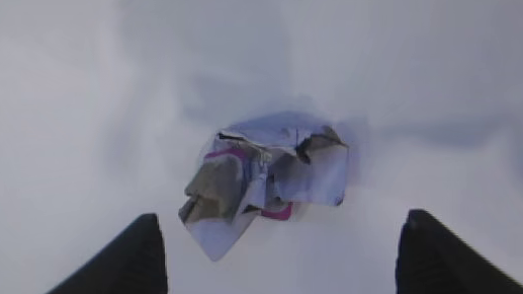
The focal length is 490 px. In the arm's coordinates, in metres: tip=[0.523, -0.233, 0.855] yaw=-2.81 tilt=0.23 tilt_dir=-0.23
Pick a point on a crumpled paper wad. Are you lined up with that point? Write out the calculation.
Crumpled paper wad: at (261, 182)
Spot straight below the gripper: (298, 164)
Error right in the image ≈ -0.011 m
Error up in the image ≈ -0.005 m
Image right, in the arm's axes = (cos(yaw), sin(yaw)) = (cos(-2.81), sin(-2.81)) = (-0.946, -0.326)
Image up, in the arm's axes = (-sin(yaw), cos(yaw)) = (0.326, -0.946)
Move = error right · image right + error up · image up = -0.011 · (-0.946, -0.326) + (-0.005) · (0.326, -0.946) = (0.009, 0.008) m
New position = tip + move = (0.523, -0.233) + (0.009, 0.008) = (0.532, -0.225) m
Length of the move = √(0.009² + 0.008²) = 0.012 m
Lined up (within 0.02 m)? 0.012 < 0.02, so yes
